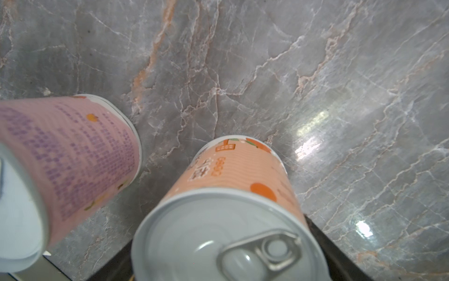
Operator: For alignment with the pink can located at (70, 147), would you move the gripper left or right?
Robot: left
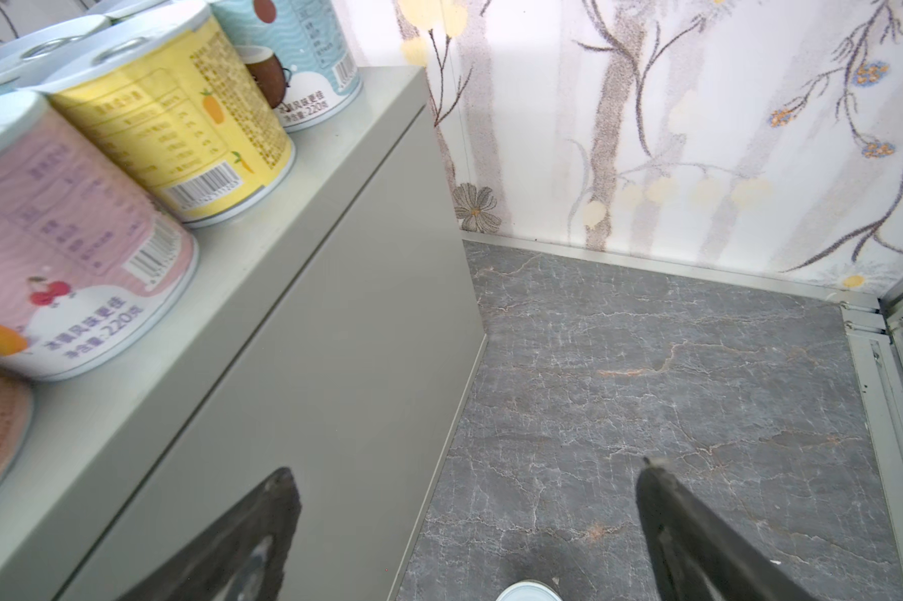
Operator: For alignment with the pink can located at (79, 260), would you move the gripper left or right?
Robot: left
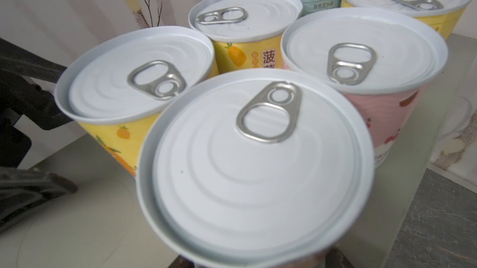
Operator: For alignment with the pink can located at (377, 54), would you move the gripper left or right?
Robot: right
